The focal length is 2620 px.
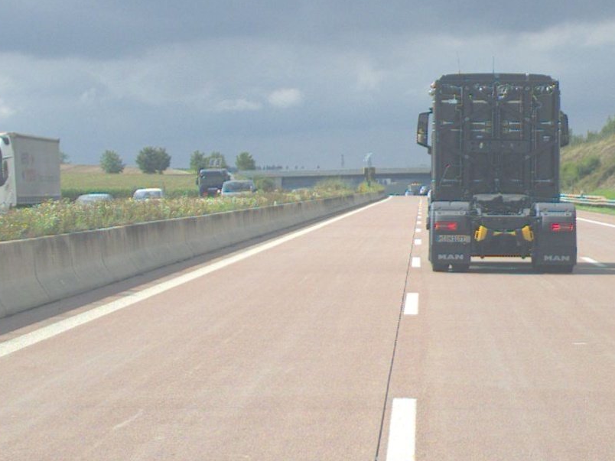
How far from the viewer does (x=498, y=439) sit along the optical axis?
15.5 m

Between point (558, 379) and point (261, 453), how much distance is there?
5.76 m

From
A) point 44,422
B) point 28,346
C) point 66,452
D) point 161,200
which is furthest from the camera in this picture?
point 161,200

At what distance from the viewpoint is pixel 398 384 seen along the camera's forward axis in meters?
19.3

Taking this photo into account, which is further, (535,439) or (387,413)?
(387,413)

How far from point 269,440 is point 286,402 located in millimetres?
2705

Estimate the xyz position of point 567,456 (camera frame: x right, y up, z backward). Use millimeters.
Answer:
(1437, -1239, -14434)

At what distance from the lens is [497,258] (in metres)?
43.7

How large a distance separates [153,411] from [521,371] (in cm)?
446

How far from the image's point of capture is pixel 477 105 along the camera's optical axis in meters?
47.8

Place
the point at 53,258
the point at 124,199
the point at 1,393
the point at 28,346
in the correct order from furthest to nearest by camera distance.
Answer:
the point at 124,199 > the point at 53,258 > the point at 28,346 > the point at 1,393

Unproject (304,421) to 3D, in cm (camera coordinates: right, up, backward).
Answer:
(-2, -121, -1673)

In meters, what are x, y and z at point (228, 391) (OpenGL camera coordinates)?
(-0.57, -1.15, -18.86)

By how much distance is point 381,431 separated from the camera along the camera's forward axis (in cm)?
1604

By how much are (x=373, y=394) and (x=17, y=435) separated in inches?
143

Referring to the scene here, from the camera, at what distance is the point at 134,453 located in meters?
14.7

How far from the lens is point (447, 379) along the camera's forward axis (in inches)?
786

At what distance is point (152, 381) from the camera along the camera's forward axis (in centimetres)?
1965

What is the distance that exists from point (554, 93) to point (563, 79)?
36 centimetres

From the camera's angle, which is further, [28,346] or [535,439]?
[28,346]

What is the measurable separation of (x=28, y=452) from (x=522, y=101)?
3373cm

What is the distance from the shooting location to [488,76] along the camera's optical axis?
47.8m

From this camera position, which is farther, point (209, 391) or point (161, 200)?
point (161, 200)
